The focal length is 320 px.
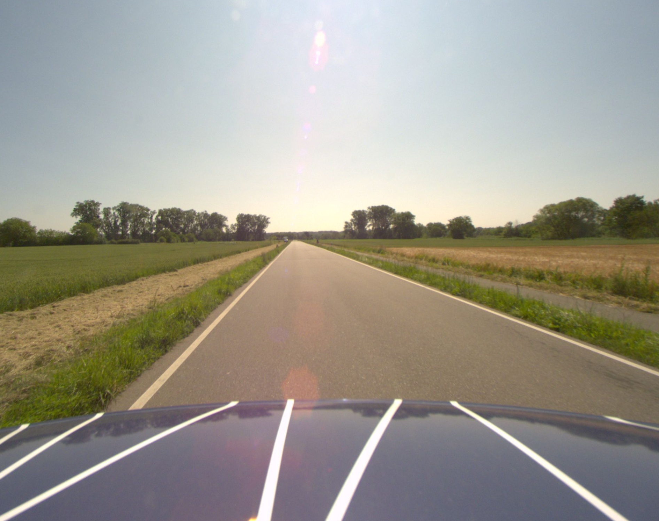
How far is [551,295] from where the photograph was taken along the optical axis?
1114cm

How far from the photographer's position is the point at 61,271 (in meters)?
17.9

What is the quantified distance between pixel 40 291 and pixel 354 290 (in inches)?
417

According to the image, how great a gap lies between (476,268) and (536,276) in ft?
14.5

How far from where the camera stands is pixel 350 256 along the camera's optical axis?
86.6 feet

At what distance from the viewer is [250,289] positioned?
34.2 feet

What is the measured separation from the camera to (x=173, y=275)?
721 inches

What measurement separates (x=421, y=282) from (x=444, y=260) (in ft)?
33.7

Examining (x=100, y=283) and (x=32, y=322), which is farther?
(x=100, y=283)

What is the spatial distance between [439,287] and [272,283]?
18.8 ft

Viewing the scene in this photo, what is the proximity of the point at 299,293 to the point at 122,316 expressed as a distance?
507 centimetres

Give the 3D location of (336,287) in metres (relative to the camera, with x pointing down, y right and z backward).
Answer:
(0.88, 0.15, -10.63)

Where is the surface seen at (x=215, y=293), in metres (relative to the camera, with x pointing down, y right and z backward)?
(0.88, -3.12, -8.32)

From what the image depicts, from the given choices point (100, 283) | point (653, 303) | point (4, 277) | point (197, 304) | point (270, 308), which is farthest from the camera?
point (4, 277)

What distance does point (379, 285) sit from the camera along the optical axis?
1149cm

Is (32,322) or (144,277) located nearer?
(32,322)

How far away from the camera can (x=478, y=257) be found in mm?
22534

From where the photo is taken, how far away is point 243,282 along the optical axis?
11.3 meters

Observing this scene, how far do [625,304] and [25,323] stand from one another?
16129 millimetres

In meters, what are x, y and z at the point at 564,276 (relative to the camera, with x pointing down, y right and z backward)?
(0.53, 8.27, -12.59)

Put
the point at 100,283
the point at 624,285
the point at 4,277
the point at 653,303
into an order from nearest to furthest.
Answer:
the point at 653,303 < the point at 624,285 < the point at 100,283 < the point at 4,277

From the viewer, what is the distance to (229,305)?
26.3ft

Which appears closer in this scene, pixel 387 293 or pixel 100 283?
pixel 387 293
